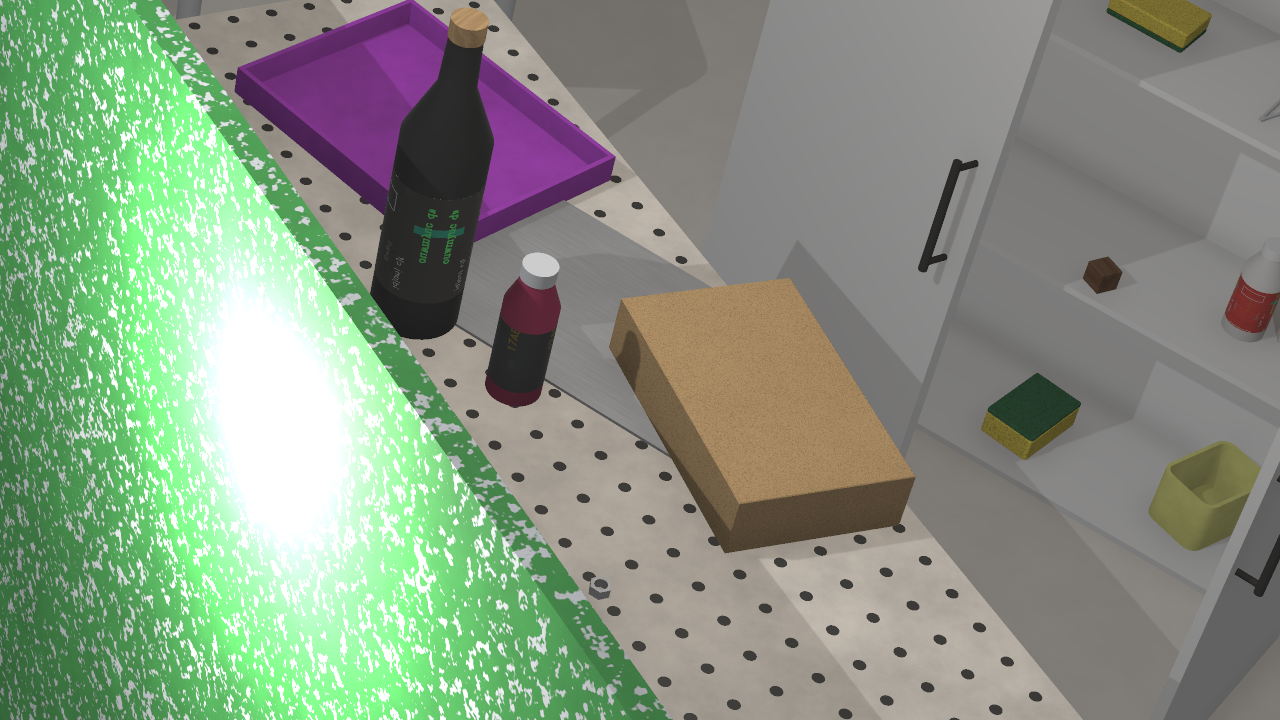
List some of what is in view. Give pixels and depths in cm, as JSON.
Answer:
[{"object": "box", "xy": [760, 414], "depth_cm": 255.0}, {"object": "bottle", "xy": [525, 333], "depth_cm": 253.7}]

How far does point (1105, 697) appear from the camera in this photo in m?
3.670

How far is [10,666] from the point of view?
2.444 metres

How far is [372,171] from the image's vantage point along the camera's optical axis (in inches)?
109.35

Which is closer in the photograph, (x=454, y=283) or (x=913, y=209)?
(x=454, y=283)

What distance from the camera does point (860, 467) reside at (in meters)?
2.525

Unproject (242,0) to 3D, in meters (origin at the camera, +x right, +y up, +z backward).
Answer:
(-0.548, 0.496, -4.362)

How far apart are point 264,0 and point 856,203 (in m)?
1.068

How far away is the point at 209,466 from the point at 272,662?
5.16 inches

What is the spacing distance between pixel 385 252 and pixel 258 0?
1.858 m

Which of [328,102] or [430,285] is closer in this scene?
[430,285]

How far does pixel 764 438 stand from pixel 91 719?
1.910ft

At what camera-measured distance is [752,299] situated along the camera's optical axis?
104.62 inches

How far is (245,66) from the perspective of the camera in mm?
2815

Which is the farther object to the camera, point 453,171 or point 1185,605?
point 1185,605

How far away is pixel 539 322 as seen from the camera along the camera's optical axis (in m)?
2.530

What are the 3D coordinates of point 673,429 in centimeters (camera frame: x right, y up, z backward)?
(2.7, -5.6, -256.2)

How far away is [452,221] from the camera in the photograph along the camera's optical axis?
254.3 cm
